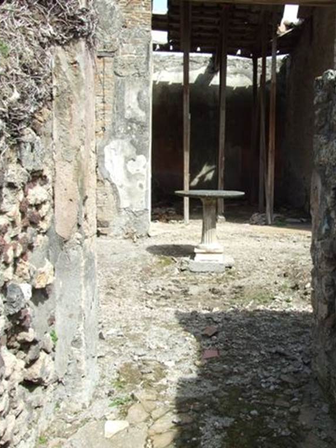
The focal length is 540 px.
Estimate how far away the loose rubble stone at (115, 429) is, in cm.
283.2
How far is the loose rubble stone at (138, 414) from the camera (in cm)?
298.6
